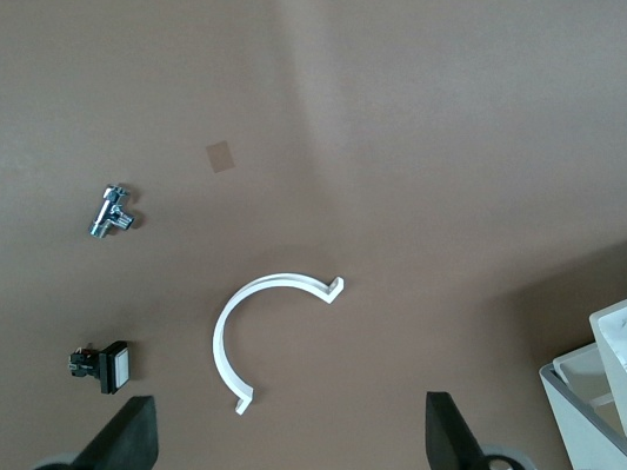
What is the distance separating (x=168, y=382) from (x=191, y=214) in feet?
0.670

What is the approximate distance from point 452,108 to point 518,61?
87mm

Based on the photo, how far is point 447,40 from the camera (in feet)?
1.575

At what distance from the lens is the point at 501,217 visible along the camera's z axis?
0.521m

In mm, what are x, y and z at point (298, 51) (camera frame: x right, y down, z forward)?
(-16, -193, 477)

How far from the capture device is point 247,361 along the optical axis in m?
0.544

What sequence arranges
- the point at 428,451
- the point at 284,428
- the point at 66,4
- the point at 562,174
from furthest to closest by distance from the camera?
the point at 284,428 → the point at 562,174 → the point at 66,4 → the point at 428,451

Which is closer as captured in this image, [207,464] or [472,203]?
[472,203]

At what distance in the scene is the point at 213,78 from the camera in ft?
1.574

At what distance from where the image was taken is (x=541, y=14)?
0.478 m

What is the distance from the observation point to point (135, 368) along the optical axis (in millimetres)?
541

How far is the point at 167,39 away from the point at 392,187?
11.22 inches

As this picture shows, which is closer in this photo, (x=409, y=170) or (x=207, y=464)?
(x=409, y=170)

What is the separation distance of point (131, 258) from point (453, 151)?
380 mm

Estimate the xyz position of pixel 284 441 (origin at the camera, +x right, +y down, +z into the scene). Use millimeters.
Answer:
(-37, 256, 567)

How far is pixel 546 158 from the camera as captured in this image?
509 millimetres

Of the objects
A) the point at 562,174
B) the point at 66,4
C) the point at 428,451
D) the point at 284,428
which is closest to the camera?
the point at 428,451

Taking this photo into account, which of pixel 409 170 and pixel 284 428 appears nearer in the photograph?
pixel 409 170

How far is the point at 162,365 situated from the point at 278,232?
8.30 inches

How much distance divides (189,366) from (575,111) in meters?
0.531

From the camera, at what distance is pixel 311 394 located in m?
0.556

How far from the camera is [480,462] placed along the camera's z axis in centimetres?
10.5

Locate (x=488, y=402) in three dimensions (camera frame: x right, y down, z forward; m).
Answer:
(0.220, 0.210, 0.567)
